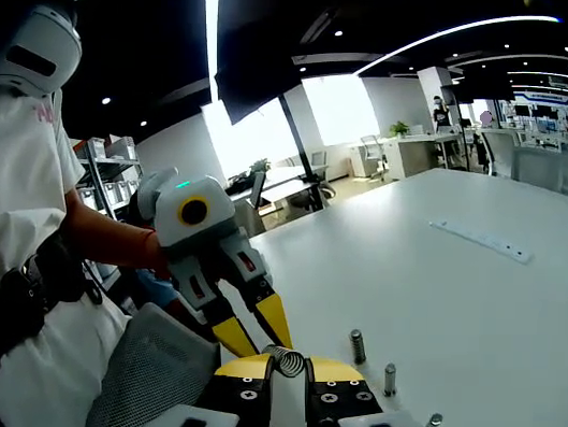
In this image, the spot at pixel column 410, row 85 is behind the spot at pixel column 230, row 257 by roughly 4.38 m.
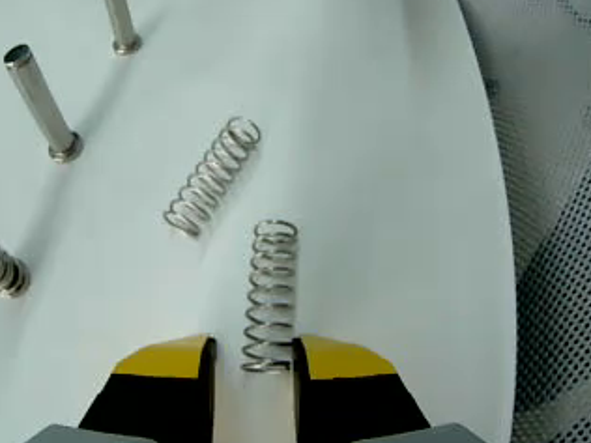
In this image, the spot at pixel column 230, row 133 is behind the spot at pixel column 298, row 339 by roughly 0.04 m.
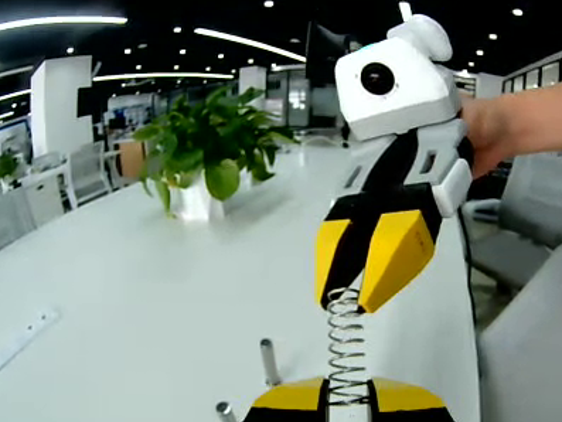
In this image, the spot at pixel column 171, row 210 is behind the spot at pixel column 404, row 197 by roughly 0.58 m.
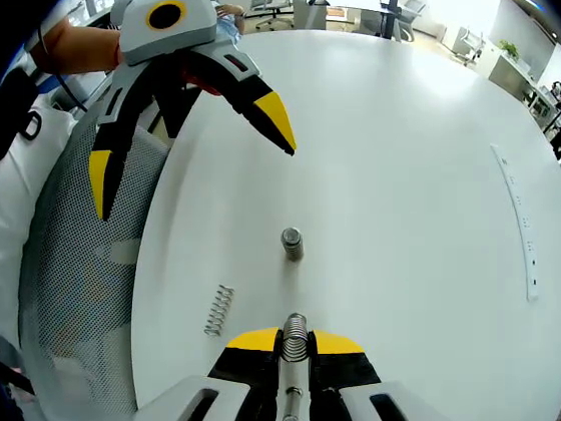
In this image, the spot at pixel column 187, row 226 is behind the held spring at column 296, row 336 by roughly 0.13 m.
